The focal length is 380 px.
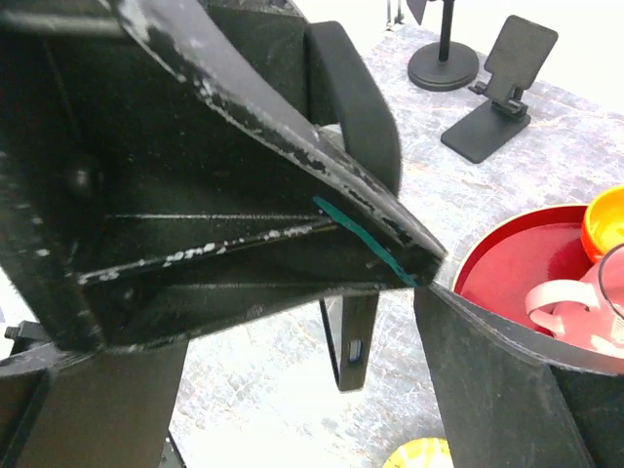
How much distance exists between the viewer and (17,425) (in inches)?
2.32

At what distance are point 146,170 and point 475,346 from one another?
86mm

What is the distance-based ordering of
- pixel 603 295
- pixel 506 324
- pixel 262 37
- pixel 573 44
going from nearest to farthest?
pixel 506 324, pixel 262 37, pixel 603 295, pixel 573 44

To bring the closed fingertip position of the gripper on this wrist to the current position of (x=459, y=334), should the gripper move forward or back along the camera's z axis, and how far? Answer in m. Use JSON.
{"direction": "back", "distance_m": 0.044}

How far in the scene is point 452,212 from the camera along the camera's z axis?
49.0 cm

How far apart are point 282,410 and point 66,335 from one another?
0.374 meters

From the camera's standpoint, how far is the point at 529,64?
1.483 ft

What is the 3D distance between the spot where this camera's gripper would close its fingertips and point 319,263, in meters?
0.065

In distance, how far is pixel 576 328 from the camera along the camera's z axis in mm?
333

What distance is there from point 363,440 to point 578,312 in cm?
23.0

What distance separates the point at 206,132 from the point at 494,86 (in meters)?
0.533

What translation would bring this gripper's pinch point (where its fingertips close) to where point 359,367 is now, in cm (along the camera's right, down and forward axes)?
(2.2, 3.4, 0.9)

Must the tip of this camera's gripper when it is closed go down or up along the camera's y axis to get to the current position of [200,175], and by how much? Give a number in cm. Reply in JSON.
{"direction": "up", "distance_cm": 3.1}

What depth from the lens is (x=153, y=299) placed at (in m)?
0.084

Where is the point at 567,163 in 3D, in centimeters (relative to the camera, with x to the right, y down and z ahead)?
(33.8, -9.4, 49.5)

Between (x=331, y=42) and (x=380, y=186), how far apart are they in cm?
5.5

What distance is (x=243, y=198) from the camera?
2.81 inches

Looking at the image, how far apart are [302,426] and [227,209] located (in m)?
0.378

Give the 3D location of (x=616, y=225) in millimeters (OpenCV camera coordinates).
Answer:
(327, -10, 402)

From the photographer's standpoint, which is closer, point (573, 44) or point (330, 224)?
point (330, 224)

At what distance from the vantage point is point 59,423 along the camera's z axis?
68mm

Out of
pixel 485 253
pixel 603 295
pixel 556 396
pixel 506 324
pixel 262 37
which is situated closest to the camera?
pixel 556 396

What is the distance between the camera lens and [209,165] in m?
0.066

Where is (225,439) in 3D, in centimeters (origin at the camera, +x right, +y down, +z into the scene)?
(-8.9, 21.6, 39.9)

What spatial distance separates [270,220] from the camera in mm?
75

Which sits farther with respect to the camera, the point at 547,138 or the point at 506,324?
the point at 547,138

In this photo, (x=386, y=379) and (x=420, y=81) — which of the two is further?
(x=420, y=81)
